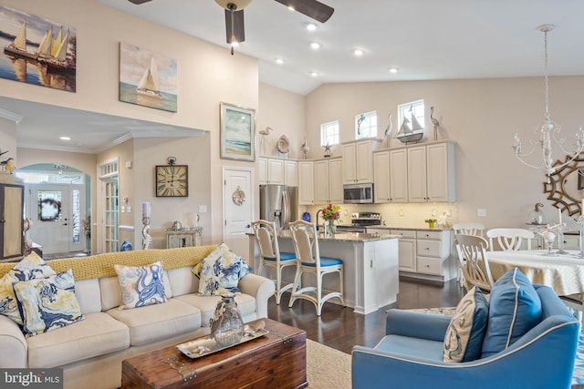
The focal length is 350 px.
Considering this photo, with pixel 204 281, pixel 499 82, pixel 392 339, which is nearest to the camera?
pixel 392 339

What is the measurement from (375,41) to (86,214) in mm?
9715

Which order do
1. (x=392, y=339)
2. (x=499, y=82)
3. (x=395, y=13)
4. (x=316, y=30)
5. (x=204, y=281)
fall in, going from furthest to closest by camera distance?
(x=499, y=82)
(x=316, y=30)
(x=395, y=13)
(x=204, y=281)
(x=392, y=339)

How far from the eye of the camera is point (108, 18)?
4.77m

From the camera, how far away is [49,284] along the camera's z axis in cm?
247

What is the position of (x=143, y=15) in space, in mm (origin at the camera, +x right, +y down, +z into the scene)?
(-2125, -2576, 5031)

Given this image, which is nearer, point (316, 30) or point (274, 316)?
point (274, 316)

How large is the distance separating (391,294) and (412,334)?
243cm

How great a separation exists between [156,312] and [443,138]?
5.47 m

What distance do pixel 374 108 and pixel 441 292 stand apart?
12.9ft

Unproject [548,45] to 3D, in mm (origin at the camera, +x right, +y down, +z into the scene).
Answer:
(2987, -1740, 4082)

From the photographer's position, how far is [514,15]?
3500 millimetres

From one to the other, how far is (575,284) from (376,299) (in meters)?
1.94

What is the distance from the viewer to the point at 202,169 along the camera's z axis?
6059 mm

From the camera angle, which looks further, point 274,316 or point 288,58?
point 288,58

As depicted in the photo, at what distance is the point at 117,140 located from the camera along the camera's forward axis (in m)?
6.63

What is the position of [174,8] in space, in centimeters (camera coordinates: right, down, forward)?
(-159, -252, 475)

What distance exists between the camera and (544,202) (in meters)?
5.16

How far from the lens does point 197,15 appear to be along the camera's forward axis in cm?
489

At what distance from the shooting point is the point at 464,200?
596 centimetres

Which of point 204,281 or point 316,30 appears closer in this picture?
point 204,281

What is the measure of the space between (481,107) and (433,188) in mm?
1515

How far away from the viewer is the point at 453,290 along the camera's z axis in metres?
5.11
